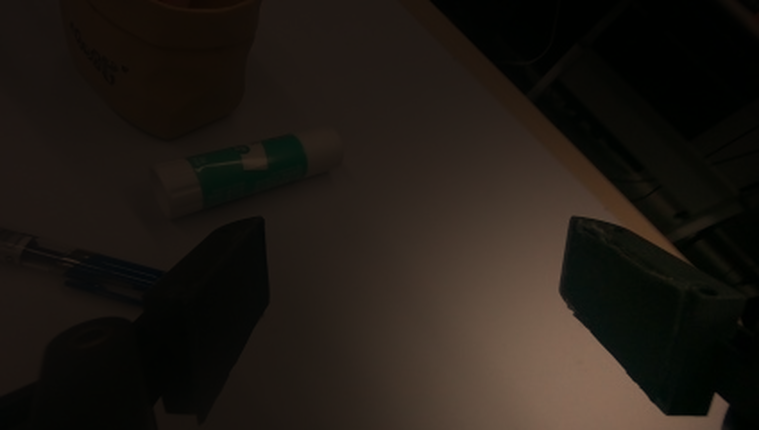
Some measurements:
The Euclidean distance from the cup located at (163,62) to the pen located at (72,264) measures 9 cm.
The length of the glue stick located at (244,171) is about 10 cm.
